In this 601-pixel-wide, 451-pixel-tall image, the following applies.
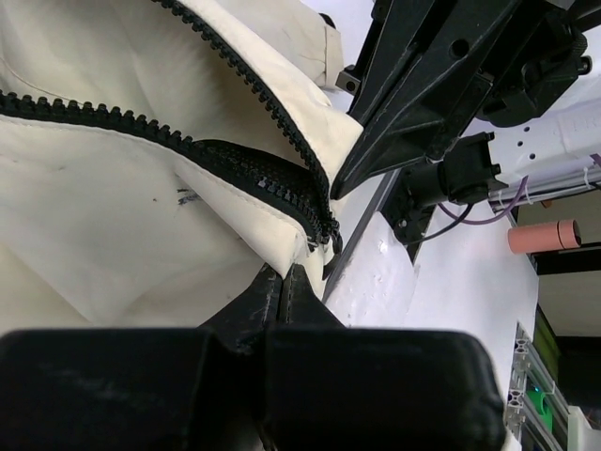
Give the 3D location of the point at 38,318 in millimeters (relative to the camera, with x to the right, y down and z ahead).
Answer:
(-171, 59, 239)

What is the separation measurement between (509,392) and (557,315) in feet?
10.394

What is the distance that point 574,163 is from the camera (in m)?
0.712

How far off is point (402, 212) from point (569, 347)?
12.616 feet

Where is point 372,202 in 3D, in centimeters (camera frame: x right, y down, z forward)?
(10.4, -3.8, 53.7)

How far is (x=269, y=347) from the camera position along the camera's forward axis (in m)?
0.040

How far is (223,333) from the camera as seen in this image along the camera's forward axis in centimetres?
7.7

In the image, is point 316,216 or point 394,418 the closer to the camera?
point 394,418

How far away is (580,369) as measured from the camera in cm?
322.8

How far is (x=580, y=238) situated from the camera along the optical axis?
80.3 cm

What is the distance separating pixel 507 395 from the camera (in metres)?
0.723

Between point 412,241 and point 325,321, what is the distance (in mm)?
516

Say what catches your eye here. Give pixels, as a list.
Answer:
- zipper [273, 179]
- jacket [114, 216]

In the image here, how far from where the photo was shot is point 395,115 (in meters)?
0.158

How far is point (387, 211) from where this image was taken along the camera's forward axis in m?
0.545

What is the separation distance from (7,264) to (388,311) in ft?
1.393

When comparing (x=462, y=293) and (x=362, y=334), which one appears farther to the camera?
(x=462, y=293)

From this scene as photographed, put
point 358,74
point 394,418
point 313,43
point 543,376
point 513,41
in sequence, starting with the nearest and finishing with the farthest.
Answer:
point 394,418
point 513,41
point 358,74
point 313,43
point 543,376
